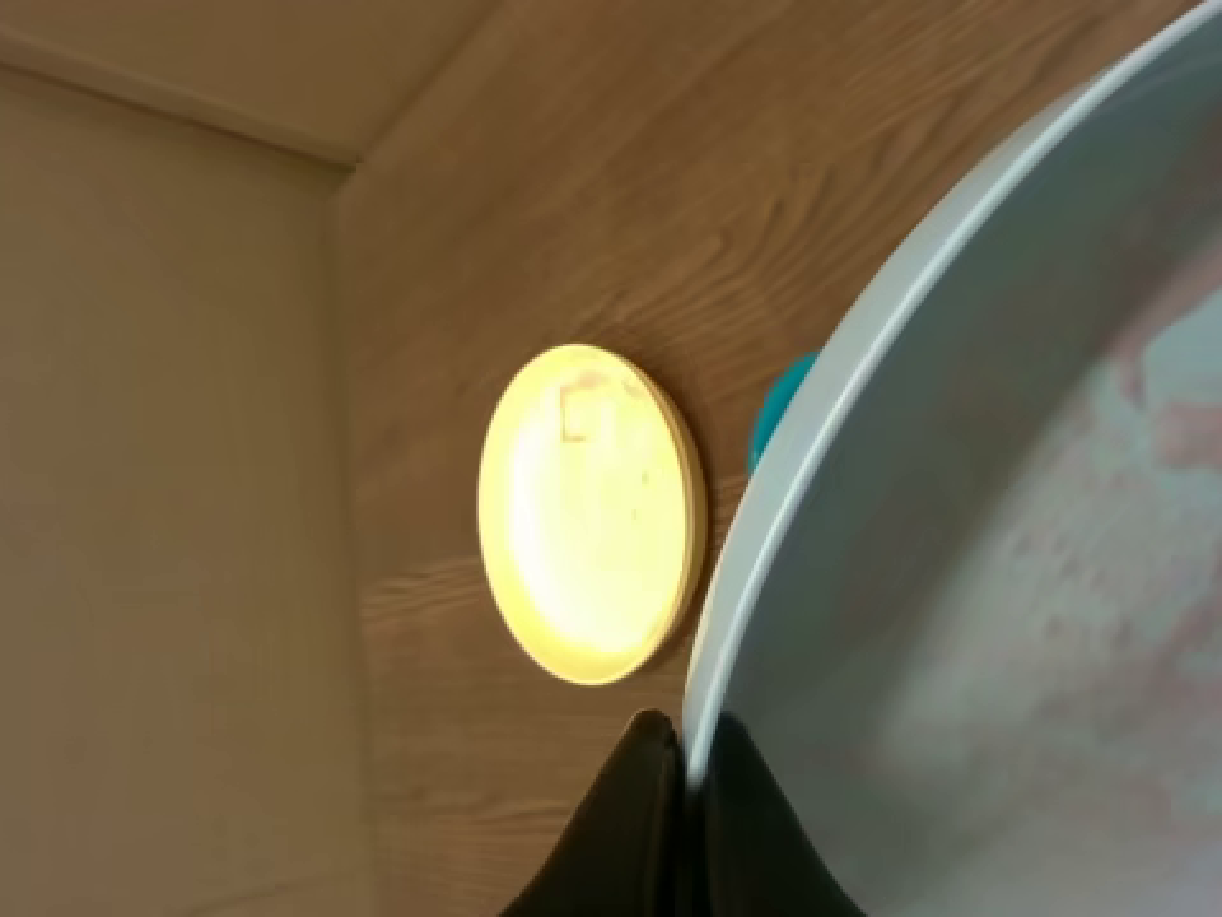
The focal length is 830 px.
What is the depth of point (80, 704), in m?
0.58
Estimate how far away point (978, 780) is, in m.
0.13
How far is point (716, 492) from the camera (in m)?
0.41
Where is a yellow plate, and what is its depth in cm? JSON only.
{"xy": [589, 469], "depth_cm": 47.8}
